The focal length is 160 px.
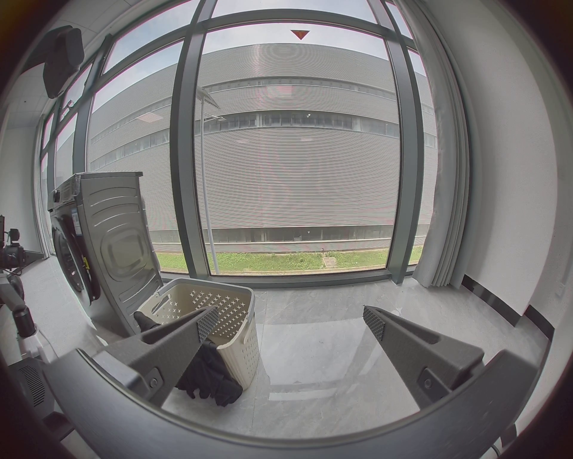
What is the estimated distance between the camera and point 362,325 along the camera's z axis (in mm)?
706

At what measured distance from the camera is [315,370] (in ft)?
1.645

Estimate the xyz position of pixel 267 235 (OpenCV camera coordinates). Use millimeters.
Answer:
(-128, 39, 1042)

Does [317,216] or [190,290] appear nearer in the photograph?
[190,290]

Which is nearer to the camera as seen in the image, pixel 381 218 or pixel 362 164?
pixel 362 164

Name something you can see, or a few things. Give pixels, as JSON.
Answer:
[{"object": "curtain", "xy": [448, 179]}]

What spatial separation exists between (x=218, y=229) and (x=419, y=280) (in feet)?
5.056

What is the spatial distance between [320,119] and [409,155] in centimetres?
64.9

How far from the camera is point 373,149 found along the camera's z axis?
0.889 m

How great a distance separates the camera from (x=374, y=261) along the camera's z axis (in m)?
1.137

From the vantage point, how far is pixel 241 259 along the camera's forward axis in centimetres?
108.9

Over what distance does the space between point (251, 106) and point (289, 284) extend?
47.35 inches

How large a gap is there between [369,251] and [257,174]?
0.987 m

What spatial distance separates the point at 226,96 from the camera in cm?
74.9

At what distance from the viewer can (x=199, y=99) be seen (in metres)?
0.747

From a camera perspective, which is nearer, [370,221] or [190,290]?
[190,290]

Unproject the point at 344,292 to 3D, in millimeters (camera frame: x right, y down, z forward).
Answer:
(401, 436, 1000)

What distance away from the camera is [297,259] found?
1.103 m
